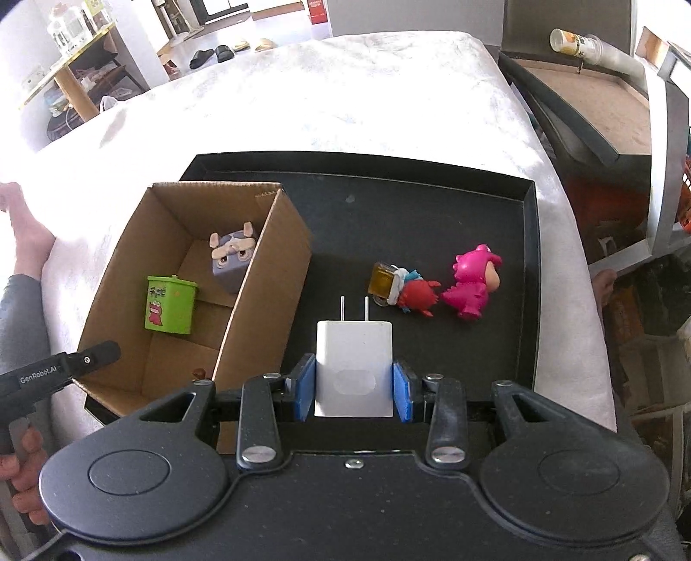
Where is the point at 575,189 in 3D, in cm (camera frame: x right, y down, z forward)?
(39.4, -17.1, 45.9)

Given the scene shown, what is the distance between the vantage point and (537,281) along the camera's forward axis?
232mm

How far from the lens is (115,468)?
0.042m

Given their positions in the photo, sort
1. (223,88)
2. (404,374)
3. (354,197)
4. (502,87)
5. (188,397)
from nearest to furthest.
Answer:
(188,397), (404,374), (354,197), (502,87), (223,88)

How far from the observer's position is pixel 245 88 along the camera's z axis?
0.479 m

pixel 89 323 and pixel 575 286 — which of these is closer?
pixel 89 323

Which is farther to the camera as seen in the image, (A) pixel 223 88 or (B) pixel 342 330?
(A) pixel 223 88

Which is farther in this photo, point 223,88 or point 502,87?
point 223,88

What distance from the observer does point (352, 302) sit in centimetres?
27.3

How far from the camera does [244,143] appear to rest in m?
0.399

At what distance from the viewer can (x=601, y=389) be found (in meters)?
0.208

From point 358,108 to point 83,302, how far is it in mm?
463

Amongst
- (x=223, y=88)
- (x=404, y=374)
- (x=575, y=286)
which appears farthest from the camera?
(x=223, y=88)

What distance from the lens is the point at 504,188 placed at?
28.5 centimetres

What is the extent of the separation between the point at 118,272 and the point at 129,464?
24.2 centimetres

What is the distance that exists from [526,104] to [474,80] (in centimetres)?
12.5

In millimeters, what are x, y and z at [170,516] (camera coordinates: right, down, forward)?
(-30, 37, 35)

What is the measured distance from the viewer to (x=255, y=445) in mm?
58

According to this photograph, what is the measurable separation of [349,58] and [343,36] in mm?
120

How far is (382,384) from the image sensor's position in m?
0.117

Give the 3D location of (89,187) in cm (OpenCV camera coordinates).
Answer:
(-51.8, -18.9, 44.6)

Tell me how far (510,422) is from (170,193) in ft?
0.959

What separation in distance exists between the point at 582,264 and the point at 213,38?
9.237 feet
